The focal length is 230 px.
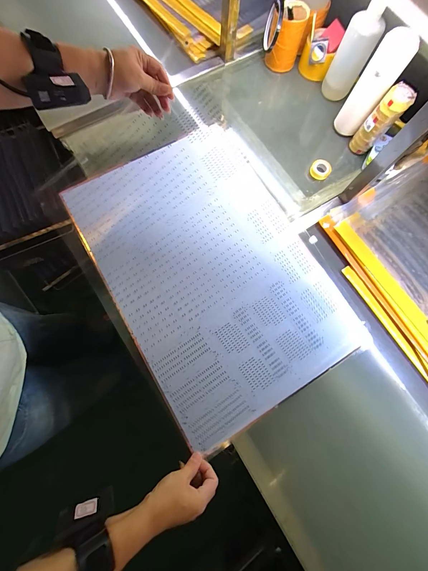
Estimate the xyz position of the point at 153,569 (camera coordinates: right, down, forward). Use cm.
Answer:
(-27.7, 130.7, 105.1)

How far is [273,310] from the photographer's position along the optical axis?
46.8cm

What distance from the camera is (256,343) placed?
45.3 centimetres

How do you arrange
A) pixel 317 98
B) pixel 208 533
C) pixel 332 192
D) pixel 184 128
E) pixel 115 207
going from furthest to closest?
pixel 208 533
pixel 317 98
pixel 332 192
pixel 115 207
pixel 184 128

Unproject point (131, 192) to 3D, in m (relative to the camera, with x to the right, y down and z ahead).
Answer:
(-0.168, -0.191, 0.466)

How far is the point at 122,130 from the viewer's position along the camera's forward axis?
0.456 meters

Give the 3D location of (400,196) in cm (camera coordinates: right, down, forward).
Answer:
(43.6, -20.7, 53.1)

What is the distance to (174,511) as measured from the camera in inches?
12.78

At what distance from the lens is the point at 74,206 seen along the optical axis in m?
0.482

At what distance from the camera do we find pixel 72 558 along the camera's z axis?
272mm

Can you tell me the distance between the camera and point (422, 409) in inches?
17.07

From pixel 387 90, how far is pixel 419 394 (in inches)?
24.00

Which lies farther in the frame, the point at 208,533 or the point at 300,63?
the point at 208,533

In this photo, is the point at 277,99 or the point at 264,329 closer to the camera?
the point at 264,329

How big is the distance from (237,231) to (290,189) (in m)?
0.195

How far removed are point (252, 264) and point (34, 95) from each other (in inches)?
16.06

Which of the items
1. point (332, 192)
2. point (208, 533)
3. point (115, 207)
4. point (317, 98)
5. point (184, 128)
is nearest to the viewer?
point (184, 128)

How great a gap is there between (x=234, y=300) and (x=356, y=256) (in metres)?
0.288

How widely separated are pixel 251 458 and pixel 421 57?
0.788m

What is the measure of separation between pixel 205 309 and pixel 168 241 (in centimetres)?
15.9

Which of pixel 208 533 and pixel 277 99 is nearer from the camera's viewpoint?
pixel 277 99

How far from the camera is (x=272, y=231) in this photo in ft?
1.518

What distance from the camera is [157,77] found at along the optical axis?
1.286 feet
